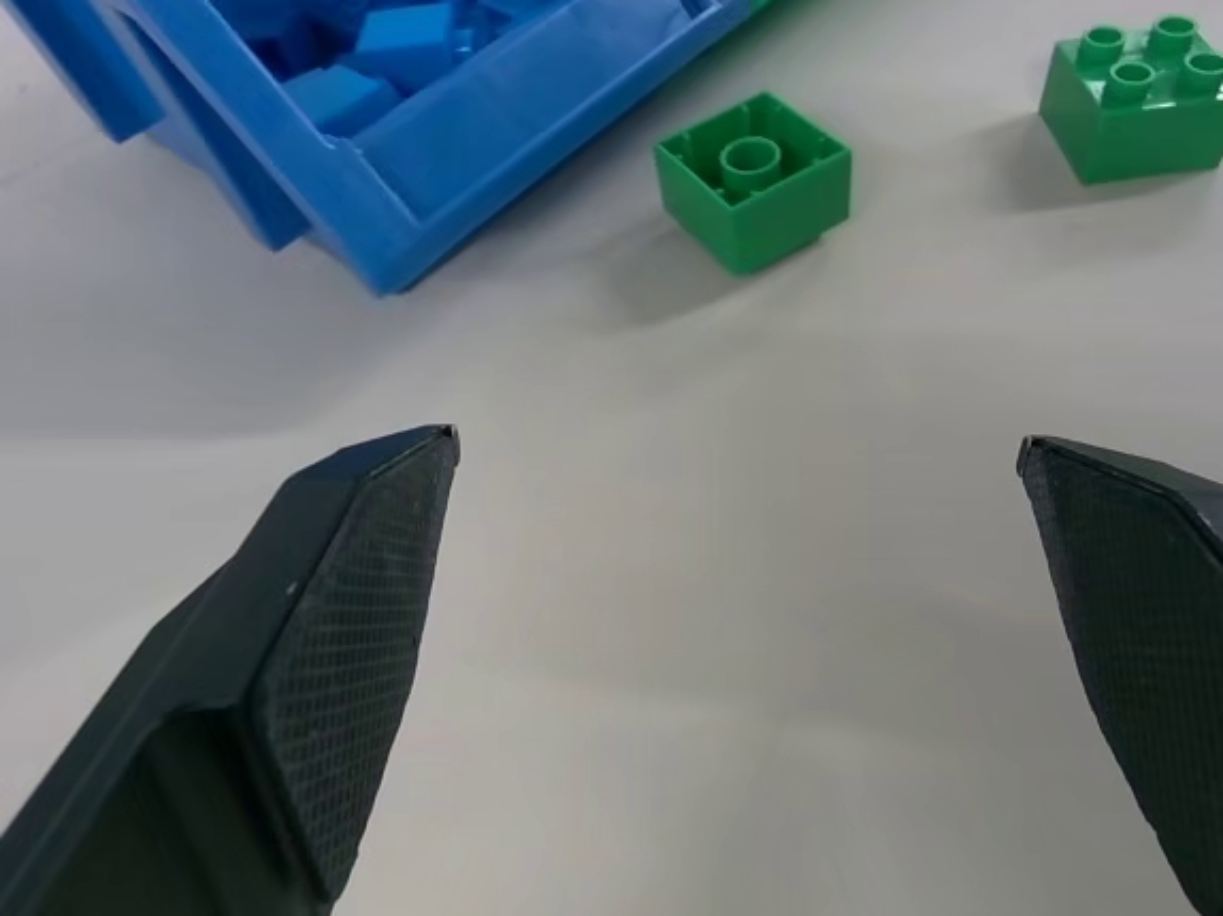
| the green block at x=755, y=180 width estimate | 4.0 cm |
